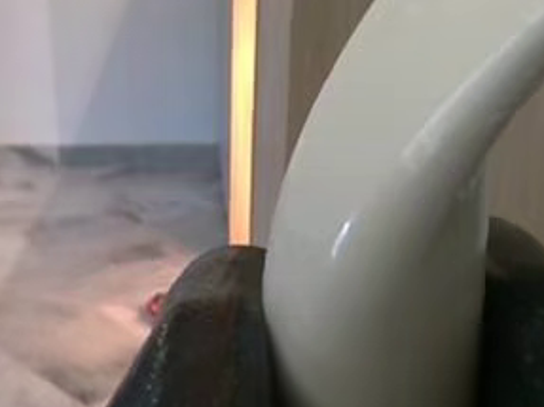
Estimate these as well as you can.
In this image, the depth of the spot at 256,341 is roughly seventy millimetres.
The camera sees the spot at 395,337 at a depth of sixty-four millimetres.
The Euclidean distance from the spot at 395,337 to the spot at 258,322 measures fourteen millimetres.
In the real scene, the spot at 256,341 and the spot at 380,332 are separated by twelve millimetres, point to point.
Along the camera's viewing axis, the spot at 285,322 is sixty-nine millimetres out.
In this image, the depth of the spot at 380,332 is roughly sixty-four millimetres.
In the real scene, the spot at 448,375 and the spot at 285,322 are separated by fifteen millimetres, point to point.
